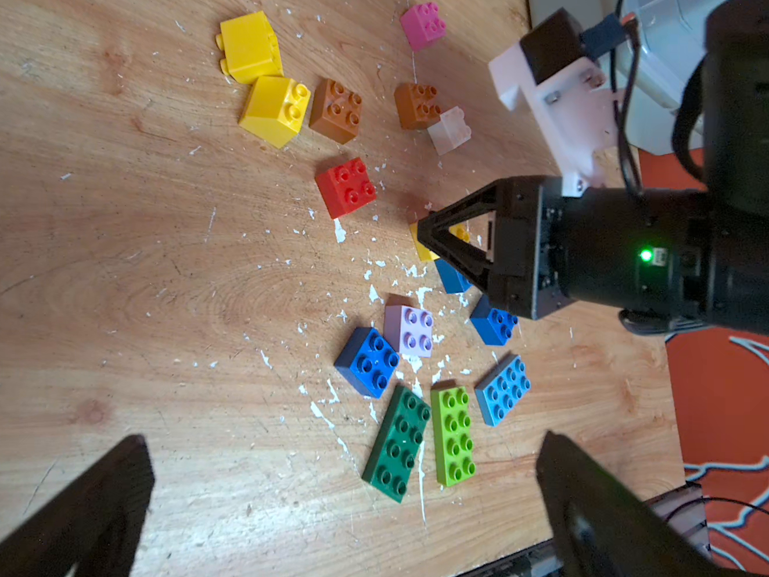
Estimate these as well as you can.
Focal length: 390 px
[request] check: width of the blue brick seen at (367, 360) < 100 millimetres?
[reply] yes
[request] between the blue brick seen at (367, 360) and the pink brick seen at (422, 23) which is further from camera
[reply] the pink brick
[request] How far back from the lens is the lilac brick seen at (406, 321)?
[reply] 285 millimetres
